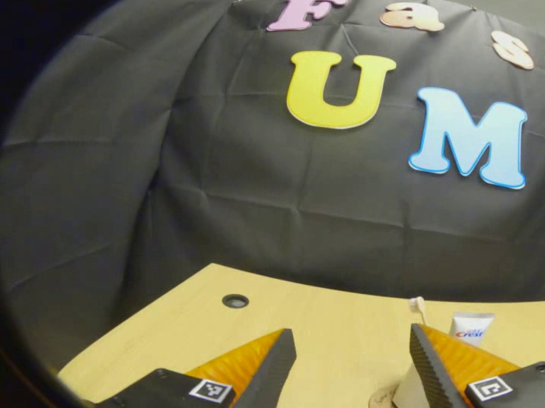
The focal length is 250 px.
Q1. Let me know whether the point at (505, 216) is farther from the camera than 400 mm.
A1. Yes.

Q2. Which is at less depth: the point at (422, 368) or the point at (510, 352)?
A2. The point at (422, 368).

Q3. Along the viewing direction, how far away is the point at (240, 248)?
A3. 866 mm.

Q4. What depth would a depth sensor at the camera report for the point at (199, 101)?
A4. 915 mm.

